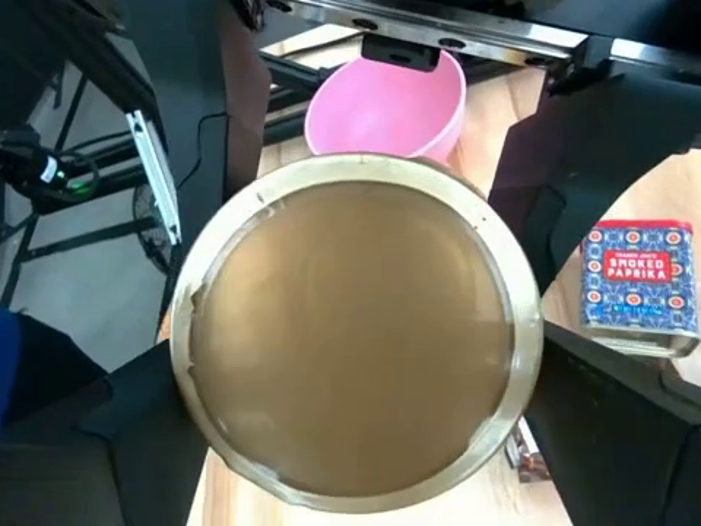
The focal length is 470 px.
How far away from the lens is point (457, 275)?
0.074 metres

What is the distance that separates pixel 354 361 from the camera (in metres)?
0.076

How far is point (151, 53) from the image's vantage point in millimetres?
92

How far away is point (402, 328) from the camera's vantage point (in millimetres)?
75

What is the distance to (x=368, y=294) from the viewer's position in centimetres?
7.5

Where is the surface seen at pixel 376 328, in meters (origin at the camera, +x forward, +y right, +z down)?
(0.075, 0.004, 0.010)

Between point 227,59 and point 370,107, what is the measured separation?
1.334 ft

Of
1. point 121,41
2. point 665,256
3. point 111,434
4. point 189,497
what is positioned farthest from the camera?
point 121,41

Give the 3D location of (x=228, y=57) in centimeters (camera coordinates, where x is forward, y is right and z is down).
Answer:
(9.8, -2.5, -4.3)

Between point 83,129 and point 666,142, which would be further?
point 83,129

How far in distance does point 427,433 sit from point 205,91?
7.8 centimetres

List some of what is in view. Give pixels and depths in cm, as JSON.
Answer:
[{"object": "smoked paprika tin", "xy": [641, 287], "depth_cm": 30.9}, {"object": "gold lid", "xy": [357, 344], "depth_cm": 7.5}]

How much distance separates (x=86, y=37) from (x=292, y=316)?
0.485 meters

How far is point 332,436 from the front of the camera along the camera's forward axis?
7.6cm

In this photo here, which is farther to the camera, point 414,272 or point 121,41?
point 121,41

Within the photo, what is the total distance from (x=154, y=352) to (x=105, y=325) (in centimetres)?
184.6

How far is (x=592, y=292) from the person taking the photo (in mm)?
318

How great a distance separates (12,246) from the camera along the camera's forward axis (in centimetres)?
215.9
